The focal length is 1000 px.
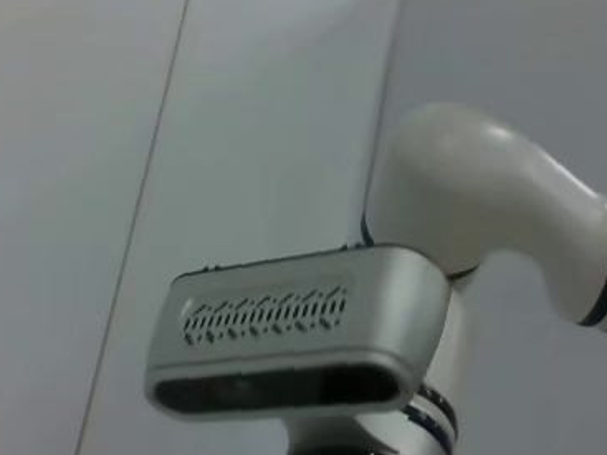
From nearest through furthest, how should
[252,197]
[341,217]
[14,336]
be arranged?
1. [14,336]
2. [252,197]
3. [341,217]

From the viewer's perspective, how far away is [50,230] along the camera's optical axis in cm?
64.5

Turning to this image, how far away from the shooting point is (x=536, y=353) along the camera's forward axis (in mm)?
955

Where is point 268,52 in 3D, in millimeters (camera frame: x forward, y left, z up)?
(906, 31, 157)

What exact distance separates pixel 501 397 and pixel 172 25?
0.46 metres

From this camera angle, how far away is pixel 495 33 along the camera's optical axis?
1.11 meters

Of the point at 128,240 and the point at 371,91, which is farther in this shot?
the point at 371,91

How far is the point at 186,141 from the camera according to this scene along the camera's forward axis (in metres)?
0.79

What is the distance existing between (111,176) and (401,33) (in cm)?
55.7

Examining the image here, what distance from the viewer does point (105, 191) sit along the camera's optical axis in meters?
0.70

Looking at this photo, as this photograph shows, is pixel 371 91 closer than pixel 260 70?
No

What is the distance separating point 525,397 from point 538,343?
5.3 cm

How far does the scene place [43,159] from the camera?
0.64 meters

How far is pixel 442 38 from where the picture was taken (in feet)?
3.74

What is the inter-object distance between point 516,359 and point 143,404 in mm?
389

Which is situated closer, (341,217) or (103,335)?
(103,335)

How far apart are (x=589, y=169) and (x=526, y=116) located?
91 mm

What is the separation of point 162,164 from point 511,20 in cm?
51.5

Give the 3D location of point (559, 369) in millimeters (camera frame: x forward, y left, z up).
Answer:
(942, -233, -131)

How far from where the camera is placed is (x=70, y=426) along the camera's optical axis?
662 mm

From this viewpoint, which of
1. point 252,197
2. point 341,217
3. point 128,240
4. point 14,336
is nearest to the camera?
point 14,336

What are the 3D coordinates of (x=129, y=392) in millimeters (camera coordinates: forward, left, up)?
(720, 126, -120)

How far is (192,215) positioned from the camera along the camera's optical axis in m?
0.79
